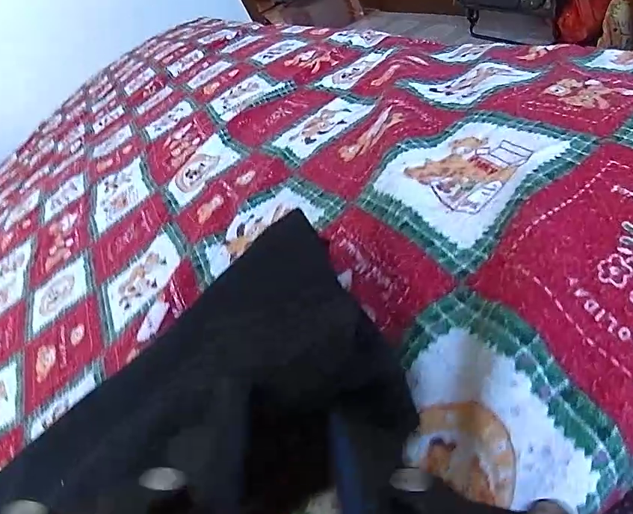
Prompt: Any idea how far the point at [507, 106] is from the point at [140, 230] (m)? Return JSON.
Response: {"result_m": 0.335}

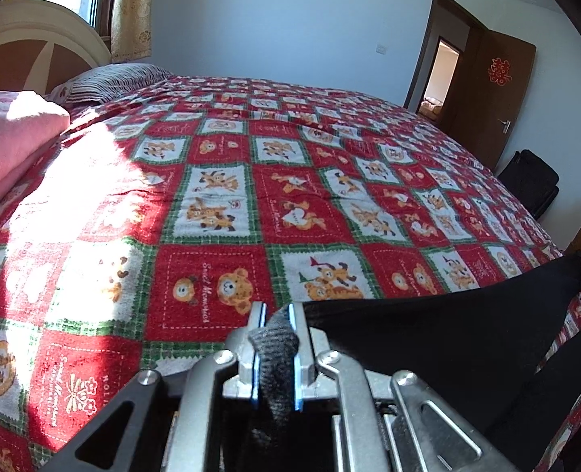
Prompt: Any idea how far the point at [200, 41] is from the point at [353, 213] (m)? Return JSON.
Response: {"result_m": 2.060}

